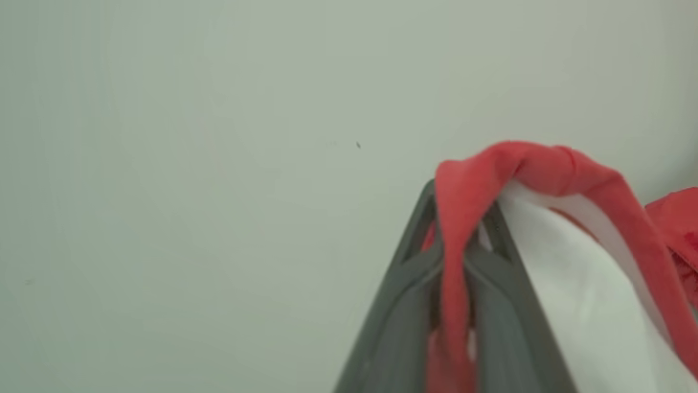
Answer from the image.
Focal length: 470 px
estimated depth of point (522,75) ... 667 mm
range point (20,368) to point (522,75) ... 695 mm
farther target (point (425,163), point (97,214)) ... point (425,163)
point (122,271) or point (621,56) in front ... point (122,271)
estimated 3D distance, point (122,271) to point (425,163) ... 370 mm
dist point (97,214) to point (432,57) ... 424 mm
